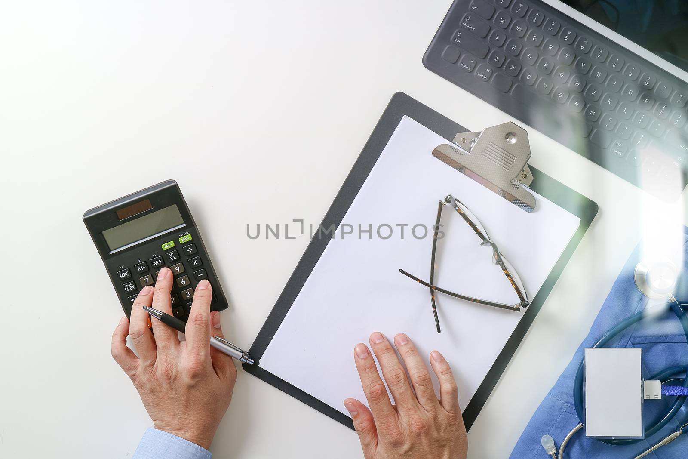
the metal clip on clipboard @ (494, 160) depth (cm): 49
the silver pen @ (215, 340) depth (from camera) (cm): 50
the black calculator @ (153, 246) camera depth (cm): 50
distance from camera to the eyeglasses (cm): 50
the black clipboard @ (342, 207) z distance from camera (cm): 51
viewer distance to the spot at pixel (484, 388) (cm): 52
sensor-to-spot at pixel (649, 214) distance (cm): 52
